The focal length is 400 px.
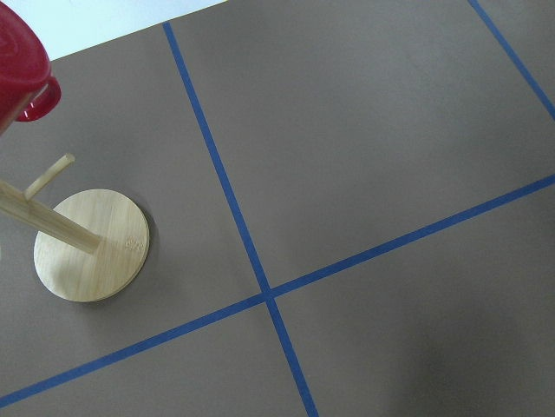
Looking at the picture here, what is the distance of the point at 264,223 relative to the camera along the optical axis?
45.8 centimetres

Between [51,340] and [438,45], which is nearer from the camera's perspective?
[51,340]

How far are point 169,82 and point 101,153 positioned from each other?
124 millimetres

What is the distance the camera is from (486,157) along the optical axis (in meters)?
0.47

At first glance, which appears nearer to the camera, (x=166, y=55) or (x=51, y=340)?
(x=51, y=340)

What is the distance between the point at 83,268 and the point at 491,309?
436 millimetres

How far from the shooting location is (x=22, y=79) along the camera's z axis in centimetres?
19.9

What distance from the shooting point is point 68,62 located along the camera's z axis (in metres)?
0.54

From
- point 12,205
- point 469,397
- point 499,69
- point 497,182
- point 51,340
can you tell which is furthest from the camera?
point 499,69

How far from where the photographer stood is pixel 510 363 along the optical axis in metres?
0.40

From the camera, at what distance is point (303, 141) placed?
0.49 meters

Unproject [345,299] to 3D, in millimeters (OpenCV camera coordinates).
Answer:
(72, 95, 428)

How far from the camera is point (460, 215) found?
0.45 meters

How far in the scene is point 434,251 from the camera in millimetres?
439

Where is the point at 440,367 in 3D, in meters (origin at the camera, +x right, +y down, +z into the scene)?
(0.163, 0.157, 0.403)

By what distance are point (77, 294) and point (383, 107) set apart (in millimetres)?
413

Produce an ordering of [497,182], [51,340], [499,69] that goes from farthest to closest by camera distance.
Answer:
[499,69]
[497,182]
[51,340]

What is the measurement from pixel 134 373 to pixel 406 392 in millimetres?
275

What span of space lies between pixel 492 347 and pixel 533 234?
0.435ft

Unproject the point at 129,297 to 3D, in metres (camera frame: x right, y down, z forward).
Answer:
(-0.161, 0.095, 0.439)

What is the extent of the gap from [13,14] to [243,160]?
0.29 m

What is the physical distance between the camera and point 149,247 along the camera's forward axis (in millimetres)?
455

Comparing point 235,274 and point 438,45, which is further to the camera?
point 438,45
